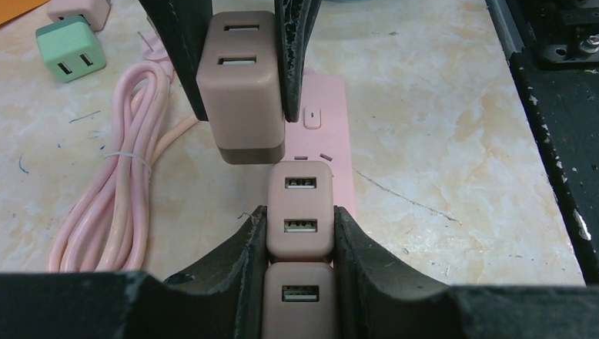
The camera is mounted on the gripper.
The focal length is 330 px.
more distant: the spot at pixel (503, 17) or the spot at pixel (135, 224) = spot at pixel (503, 17)
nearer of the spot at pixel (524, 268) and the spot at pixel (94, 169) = spot at pixel (524, 268)
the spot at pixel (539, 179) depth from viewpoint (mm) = 207
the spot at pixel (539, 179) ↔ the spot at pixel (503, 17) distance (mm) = 157
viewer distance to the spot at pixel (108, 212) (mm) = 216
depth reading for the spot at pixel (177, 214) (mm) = 213
